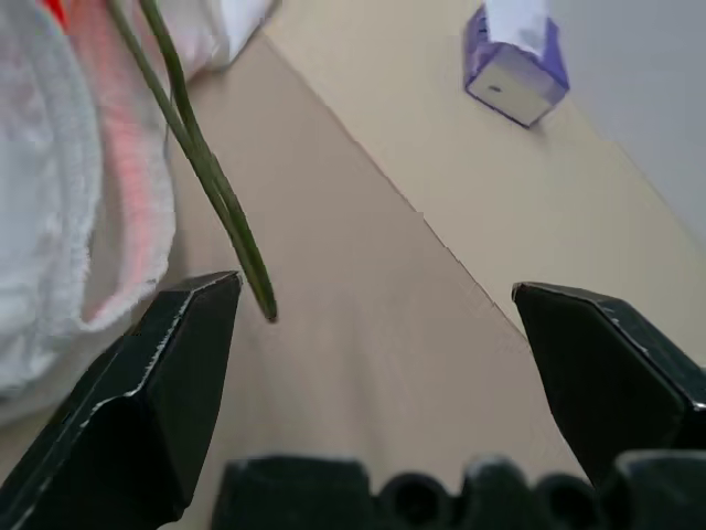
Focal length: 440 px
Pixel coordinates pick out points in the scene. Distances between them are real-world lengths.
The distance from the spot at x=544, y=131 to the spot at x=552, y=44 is 0.091m.
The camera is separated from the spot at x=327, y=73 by 0.358m.
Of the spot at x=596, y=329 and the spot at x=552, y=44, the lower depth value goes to the spot at x=596, y=329.
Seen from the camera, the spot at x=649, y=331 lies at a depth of 0.066m.
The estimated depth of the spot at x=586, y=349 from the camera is 0.074m.
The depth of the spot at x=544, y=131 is 0.496m.
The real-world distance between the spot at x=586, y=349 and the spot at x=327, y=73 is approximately 0.336m.
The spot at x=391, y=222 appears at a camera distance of 0.314m.
